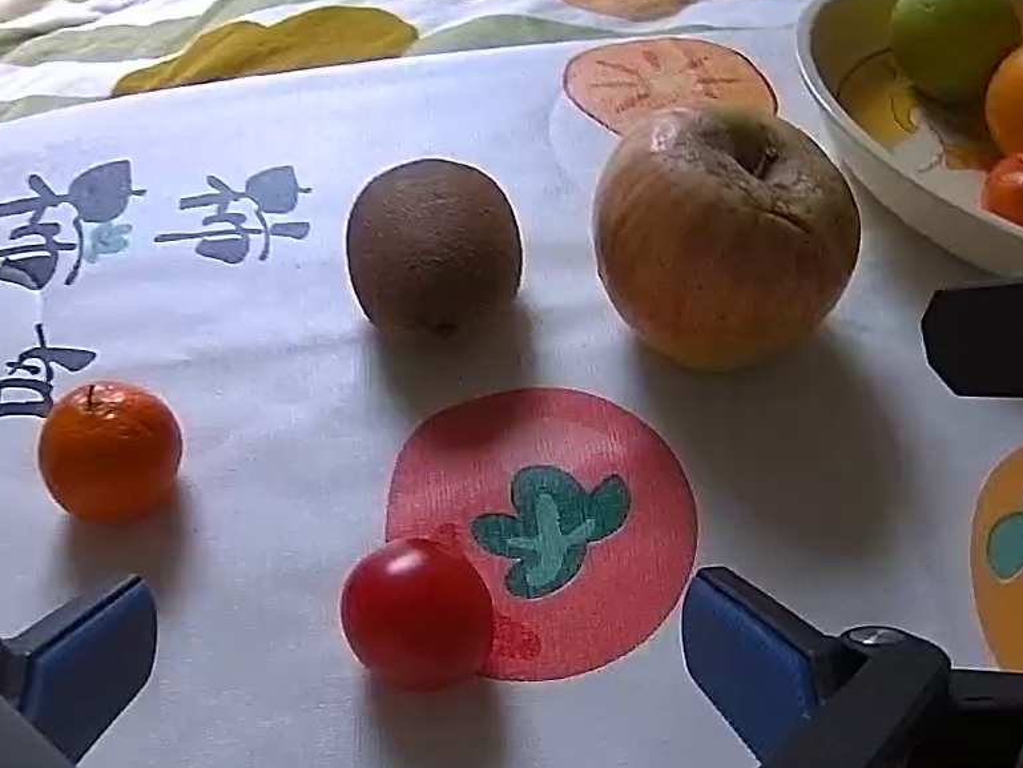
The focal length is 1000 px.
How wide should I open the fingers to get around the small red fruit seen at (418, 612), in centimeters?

3.1 cm.

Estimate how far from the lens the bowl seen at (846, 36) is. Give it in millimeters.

347 mm.

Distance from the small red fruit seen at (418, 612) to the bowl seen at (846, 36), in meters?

0.286 m.

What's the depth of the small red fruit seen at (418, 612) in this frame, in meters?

0.196 m.

